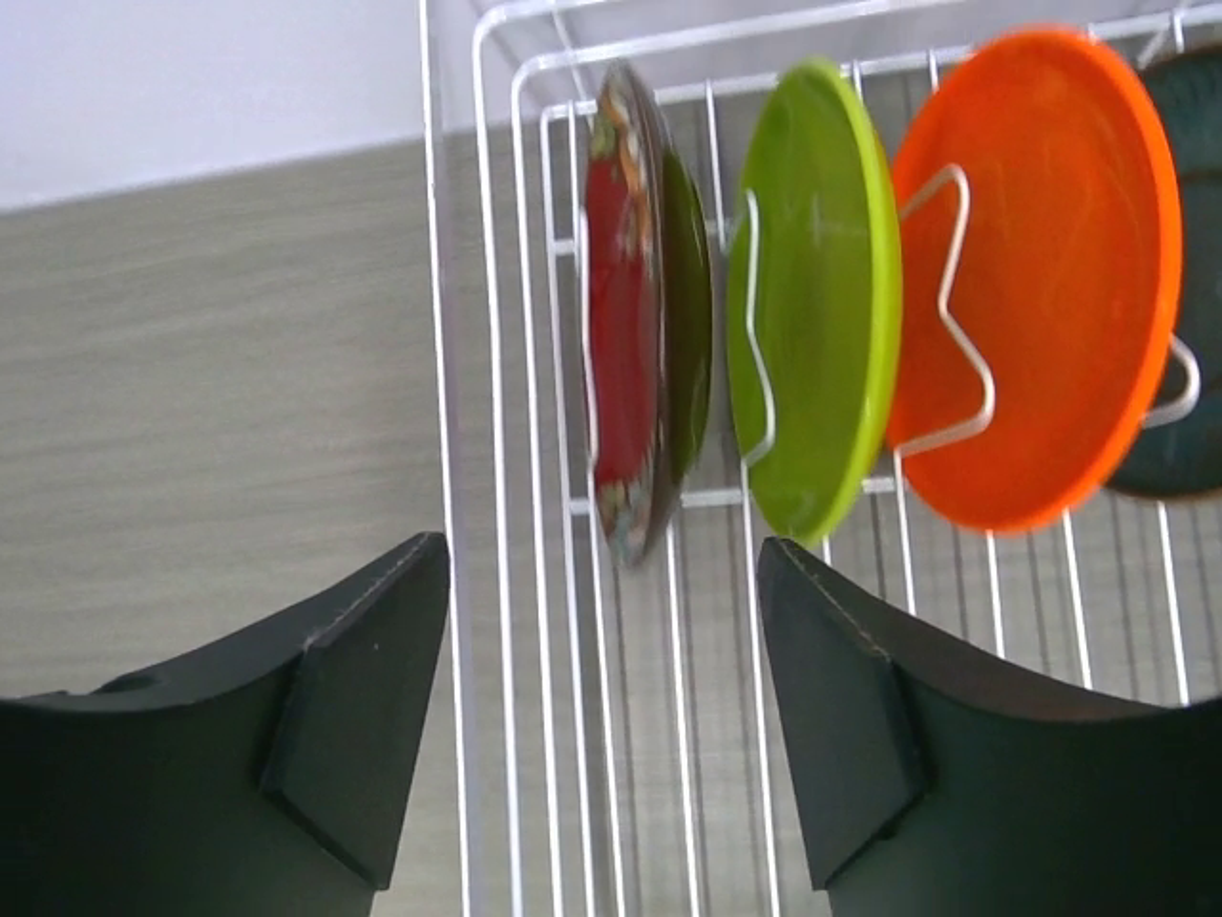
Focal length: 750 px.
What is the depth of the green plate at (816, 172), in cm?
20.9
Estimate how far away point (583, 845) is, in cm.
31.4
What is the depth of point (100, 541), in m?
0.363
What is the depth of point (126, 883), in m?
0.058
